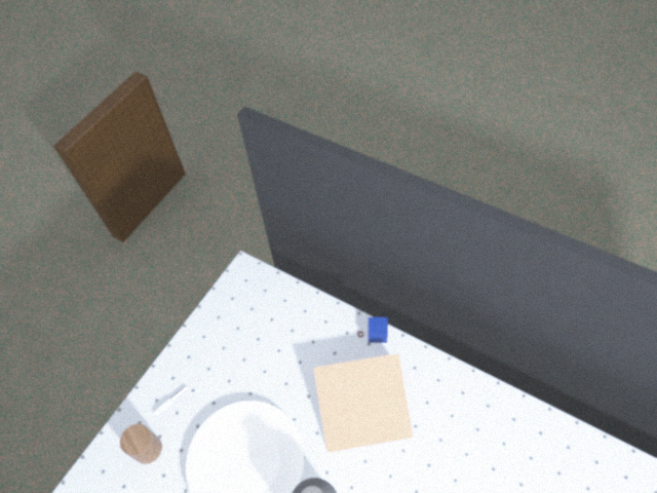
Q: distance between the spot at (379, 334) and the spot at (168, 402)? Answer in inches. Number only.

13.6

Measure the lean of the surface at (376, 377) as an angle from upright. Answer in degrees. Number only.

64

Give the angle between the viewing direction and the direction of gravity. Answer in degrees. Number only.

33

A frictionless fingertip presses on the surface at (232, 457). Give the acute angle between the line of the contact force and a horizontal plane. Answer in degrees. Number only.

90

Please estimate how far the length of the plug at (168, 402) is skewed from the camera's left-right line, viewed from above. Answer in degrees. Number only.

42

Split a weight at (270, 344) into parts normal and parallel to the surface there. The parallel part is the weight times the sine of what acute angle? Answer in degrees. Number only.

0

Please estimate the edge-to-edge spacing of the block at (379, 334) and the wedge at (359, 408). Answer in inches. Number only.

1.6

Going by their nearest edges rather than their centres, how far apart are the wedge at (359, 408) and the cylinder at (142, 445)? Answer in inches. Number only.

9.6

